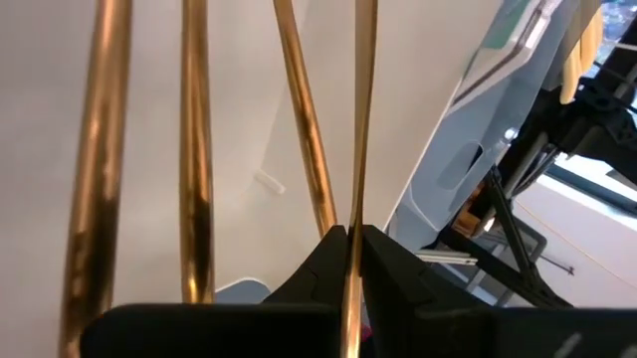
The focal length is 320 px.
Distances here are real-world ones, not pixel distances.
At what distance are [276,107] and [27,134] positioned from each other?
0.102 m

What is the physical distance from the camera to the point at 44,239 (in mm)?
118

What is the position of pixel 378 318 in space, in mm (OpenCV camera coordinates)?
(14, 34, 80)

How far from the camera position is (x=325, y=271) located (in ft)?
0.233

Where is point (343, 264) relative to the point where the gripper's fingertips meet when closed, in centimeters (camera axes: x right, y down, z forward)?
(-0.5, 0.0, -3.4)

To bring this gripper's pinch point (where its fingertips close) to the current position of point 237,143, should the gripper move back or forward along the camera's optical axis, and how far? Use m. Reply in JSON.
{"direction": "forward", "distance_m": 0.055}

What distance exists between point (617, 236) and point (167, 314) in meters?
3.747

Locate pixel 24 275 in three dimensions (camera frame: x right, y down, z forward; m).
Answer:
(-0.112, 0.035, 0.121)

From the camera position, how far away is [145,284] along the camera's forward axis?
170mm

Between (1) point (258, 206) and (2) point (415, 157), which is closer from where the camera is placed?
(2) point (415, 157)

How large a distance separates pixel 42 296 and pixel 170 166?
73 millimetres

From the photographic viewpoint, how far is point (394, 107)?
0.438ft

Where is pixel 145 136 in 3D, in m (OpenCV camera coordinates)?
(-0.069, -0.018, 0.126)

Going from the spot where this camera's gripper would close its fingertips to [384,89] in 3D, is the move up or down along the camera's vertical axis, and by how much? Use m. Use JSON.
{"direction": "up", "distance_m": 0.058}

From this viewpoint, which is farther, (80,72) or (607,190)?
(607,190)

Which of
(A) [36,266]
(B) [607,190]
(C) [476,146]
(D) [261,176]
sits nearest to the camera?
(A) [36,266]

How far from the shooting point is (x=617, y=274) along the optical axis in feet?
8.801

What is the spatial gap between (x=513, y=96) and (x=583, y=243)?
3411 mm

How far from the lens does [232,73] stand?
0.140 m

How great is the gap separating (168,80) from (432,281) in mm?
113

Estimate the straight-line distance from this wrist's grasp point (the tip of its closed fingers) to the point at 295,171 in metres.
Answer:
0.079

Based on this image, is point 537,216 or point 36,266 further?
point 537,216

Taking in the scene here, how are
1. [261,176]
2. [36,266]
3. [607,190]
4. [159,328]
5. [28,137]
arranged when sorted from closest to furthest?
[159,328]
[28,137]
[36,266]
[261,176]
[607,190]

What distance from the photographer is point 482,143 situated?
30.5 centimetres

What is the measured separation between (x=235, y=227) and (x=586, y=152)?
0.534m

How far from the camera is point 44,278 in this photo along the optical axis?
0.127m

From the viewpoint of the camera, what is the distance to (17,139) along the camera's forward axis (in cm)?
9.6
